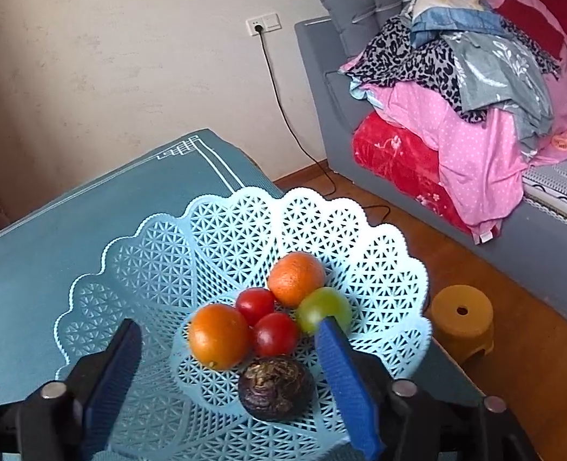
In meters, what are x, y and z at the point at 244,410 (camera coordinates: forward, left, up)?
(0.166, 0.018, -0.100)

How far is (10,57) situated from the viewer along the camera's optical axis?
0.945 m

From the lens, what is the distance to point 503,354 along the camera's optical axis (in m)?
0.794

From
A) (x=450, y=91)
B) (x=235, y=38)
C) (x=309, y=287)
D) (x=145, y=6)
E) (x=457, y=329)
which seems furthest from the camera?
(x=235, y=38)

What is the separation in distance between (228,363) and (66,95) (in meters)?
1.517

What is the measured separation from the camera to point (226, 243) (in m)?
0.262

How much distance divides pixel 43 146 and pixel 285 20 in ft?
4.440

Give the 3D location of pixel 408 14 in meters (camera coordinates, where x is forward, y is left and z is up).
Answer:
(1.133, -0.572, 0.905)

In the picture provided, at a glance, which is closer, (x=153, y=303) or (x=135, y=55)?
(x=153, y=303)

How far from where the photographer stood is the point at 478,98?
2.721ft

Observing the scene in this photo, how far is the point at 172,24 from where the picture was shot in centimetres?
125.4

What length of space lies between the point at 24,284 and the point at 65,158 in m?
1.234

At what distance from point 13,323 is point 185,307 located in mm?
230

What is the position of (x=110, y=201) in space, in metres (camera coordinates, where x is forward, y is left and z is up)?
(0.458, 0.262, 0.047)

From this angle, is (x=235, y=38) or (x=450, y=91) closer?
(x=450, y=91)

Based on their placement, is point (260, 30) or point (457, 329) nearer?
point (457, 329)

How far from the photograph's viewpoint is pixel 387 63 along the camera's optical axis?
4.232 ft

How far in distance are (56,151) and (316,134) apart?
4.498 feet

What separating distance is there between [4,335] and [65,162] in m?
1.324

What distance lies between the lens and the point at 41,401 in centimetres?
5.6

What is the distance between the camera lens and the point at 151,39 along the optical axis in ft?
4.087

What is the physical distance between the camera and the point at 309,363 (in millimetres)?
189

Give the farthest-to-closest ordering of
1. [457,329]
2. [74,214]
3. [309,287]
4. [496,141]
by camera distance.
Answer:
[496,141] → [457,329] → [74,214] → [309,287]
